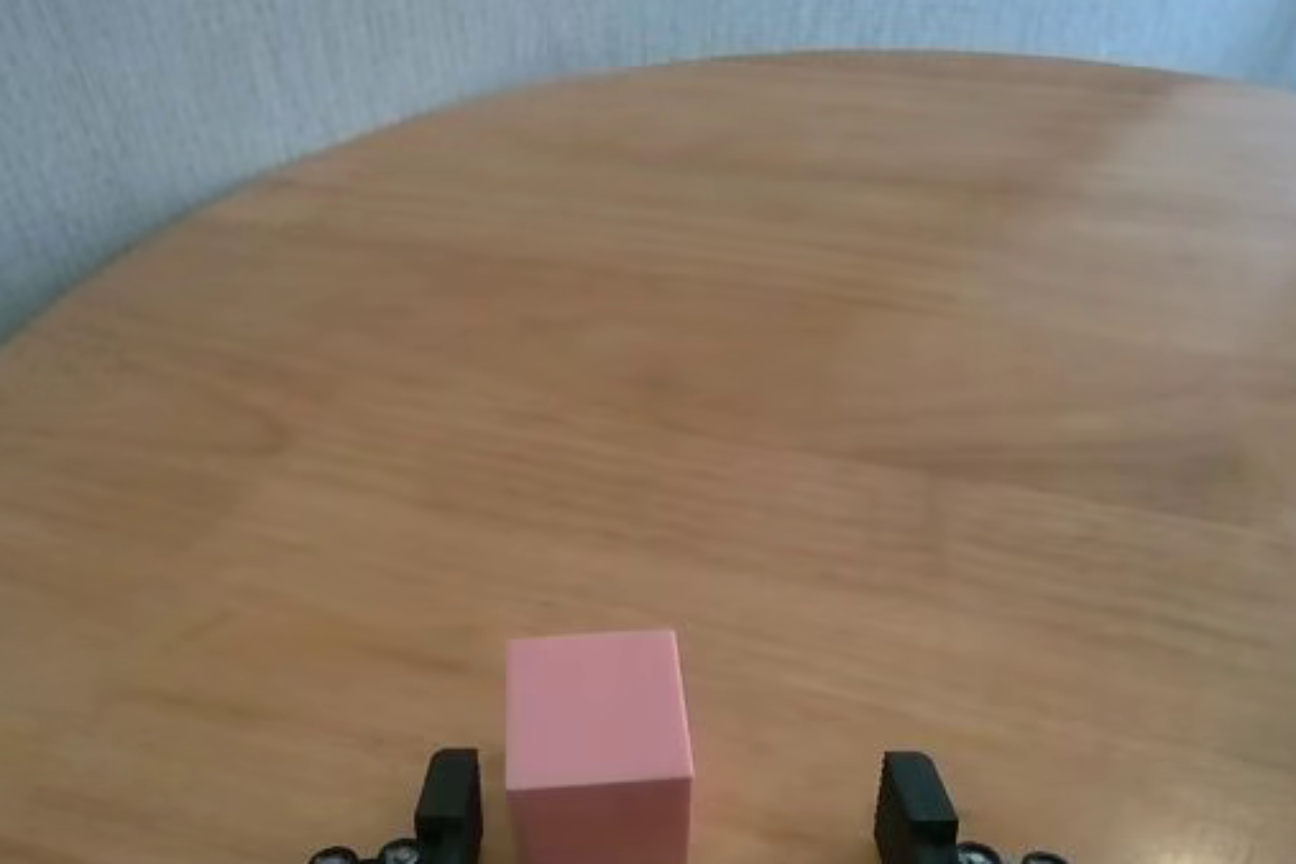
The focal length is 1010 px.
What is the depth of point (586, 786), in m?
0.157
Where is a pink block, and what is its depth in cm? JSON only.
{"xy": [596, 745], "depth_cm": 16.1}
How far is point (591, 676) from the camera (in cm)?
17.1
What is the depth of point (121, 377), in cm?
29.4
